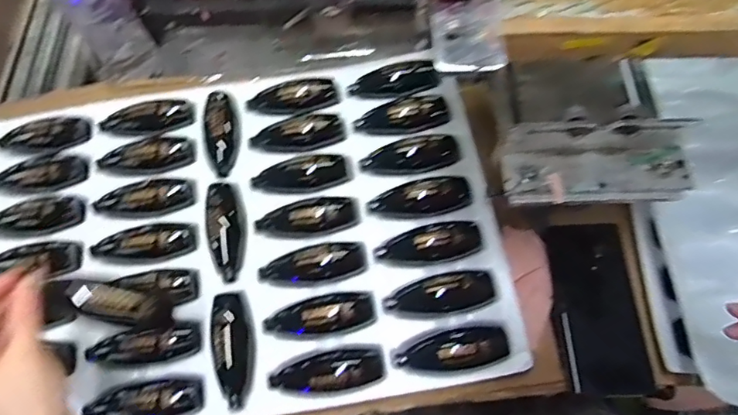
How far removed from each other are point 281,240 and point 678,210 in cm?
37.7

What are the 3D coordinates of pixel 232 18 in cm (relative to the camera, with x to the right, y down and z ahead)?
(-16.4, -22.7, 61.3)

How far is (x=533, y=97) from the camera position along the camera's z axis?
1.417 ft

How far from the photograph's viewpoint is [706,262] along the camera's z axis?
45.3cm

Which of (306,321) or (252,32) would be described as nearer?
(306,321)

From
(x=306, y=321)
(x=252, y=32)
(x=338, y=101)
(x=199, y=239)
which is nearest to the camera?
(x=306, y=321)

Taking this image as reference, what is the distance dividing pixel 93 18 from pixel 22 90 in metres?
0.233

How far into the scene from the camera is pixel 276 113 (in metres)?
0.587

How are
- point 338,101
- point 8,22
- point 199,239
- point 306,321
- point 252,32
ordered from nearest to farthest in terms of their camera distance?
point 306,321
point 199,239
point 338,101
point 252,32
point 8,22

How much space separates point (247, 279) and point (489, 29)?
0.352 metres

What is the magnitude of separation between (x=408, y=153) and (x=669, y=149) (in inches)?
10.38

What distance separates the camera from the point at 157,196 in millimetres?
520

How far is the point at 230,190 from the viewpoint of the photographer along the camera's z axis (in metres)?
0.541

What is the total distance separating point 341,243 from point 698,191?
337mm

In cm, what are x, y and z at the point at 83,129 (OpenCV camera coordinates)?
(-32.4, -8.8, 58.1)

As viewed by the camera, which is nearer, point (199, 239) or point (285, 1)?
point (199, 239)

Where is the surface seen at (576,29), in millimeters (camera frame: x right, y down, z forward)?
(100, -86, 245)

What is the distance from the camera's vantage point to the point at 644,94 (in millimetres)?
430

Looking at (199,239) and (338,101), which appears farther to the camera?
(338,101)

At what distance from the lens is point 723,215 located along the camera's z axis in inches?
18.37

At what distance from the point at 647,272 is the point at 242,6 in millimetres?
525

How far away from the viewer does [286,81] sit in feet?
1.948

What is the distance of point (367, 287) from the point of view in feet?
1.636
